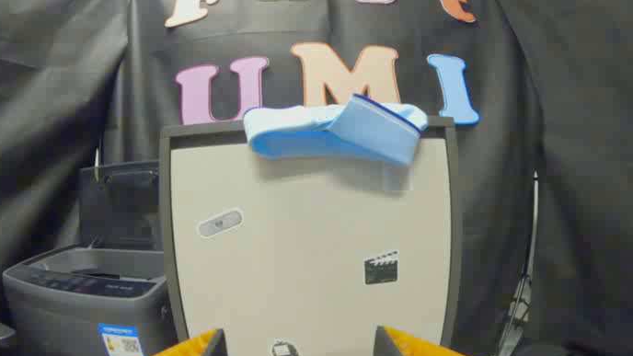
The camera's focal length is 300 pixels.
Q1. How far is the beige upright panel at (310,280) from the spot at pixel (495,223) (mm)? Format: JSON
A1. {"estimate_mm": 769}

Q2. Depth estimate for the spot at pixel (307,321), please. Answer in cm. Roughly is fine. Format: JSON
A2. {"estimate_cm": 30}

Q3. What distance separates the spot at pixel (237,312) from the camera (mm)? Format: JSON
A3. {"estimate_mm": 297}

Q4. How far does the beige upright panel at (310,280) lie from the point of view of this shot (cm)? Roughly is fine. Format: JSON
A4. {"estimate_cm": 31}

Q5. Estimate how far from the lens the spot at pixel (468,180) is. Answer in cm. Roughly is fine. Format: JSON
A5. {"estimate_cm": 83}

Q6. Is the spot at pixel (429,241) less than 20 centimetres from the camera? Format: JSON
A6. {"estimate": false}

